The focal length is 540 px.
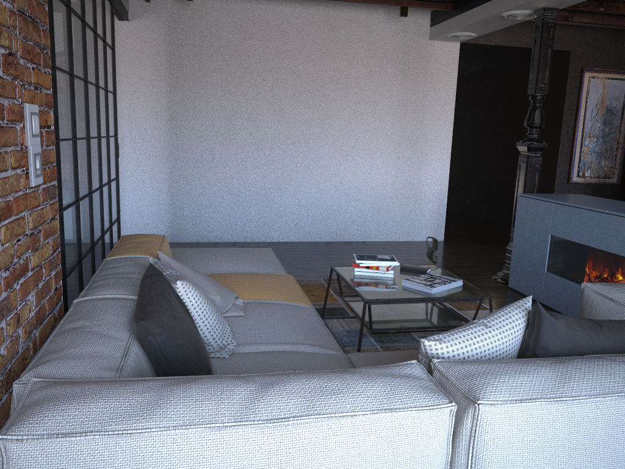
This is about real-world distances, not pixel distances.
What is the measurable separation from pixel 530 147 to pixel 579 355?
11.3 ft

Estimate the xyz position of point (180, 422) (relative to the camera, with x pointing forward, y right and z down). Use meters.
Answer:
(1.19, -0.29, 0.41)

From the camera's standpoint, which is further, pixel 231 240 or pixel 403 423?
pixel 231 240

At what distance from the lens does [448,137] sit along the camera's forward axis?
666 centimetres

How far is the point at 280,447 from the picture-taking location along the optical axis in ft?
3.98

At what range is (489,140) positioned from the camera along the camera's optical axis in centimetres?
866

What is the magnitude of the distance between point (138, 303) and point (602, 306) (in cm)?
190

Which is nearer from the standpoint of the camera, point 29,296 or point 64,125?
point 29,296

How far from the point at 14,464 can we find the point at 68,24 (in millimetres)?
2764

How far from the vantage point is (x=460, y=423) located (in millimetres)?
1353

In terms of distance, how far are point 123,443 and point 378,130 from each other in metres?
5.71

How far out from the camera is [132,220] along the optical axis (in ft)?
19.9

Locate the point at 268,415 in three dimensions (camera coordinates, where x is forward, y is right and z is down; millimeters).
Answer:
(1237, -101, 406)

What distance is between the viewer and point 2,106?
58.2 inches

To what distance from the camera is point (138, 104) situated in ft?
19.2

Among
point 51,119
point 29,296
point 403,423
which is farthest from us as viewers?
point 51,119

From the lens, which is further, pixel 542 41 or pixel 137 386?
pixel 542 41

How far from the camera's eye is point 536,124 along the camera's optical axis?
474 cm

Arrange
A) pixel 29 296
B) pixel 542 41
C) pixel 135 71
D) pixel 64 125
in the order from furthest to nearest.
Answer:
pixel 135 71, pixel 542 41, pixel 64 125, pixel 29 296

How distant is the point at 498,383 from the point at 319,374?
459mm

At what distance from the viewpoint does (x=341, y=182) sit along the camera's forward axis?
21.3 ft

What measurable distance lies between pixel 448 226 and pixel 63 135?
6148mm

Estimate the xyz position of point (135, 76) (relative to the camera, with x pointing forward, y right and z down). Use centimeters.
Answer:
(580, -189, -173)
